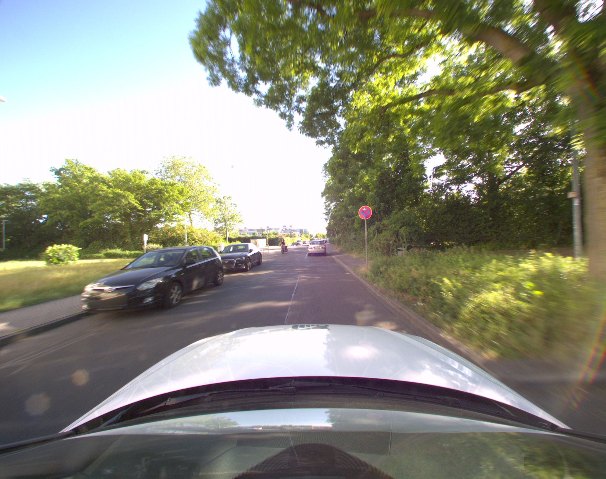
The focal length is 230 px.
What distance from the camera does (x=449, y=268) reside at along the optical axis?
5.59m

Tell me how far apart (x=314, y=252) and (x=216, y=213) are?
26.1 meters

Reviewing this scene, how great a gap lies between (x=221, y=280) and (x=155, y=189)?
25.6 m

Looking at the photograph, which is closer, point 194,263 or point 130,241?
point 194,263

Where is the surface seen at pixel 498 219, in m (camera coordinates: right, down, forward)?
(12.71, -1.24, 15.11)

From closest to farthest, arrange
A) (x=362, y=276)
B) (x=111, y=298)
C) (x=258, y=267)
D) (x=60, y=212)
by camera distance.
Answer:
1. (x=111, y=298)
2. (x=362, y=276)
3. (x=258, y=267)
4. (x=60, y=212)

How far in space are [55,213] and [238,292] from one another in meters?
36.4

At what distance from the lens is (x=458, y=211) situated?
48.9ft

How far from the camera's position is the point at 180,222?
3179cm

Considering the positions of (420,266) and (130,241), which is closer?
(420,266)

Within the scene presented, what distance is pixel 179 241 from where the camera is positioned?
2885 centimetres

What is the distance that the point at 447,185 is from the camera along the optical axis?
1372 centimetres

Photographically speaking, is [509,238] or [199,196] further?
[199,196]

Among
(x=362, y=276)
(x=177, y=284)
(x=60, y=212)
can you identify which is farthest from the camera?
(x=60, y=212)

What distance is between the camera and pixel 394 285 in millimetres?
5799

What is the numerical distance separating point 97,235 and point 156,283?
40.4m

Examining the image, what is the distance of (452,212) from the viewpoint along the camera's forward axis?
49.4ft

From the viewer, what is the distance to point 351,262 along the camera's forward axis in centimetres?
1387

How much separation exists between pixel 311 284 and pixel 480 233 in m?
13.4

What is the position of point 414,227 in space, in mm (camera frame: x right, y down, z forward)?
(6799, -677, 14393)

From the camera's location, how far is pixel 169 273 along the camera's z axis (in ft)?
17.7

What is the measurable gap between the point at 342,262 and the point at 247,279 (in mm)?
7092

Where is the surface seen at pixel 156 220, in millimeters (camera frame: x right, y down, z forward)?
(-19131, -2249, 28724)
